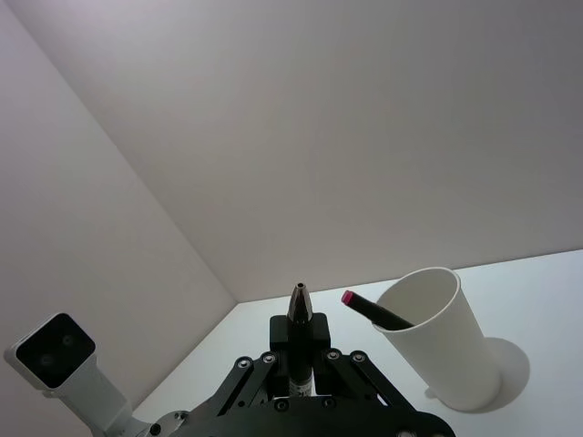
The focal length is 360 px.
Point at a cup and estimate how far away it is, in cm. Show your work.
Location: (446, 350)
Edges: (413, 368), (473, 314)
Span in the image = √((473 − 413)² + (368 − 314)²) = 81 px
Real span ≈ 7.2 cm
Distance = focal length × real span / span in the image = 360 × 7.2 / 81 = 32.0 cm
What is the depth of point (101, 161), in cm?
79.8
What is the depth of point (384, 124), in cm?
47.3
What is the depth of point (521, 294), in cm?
41.6
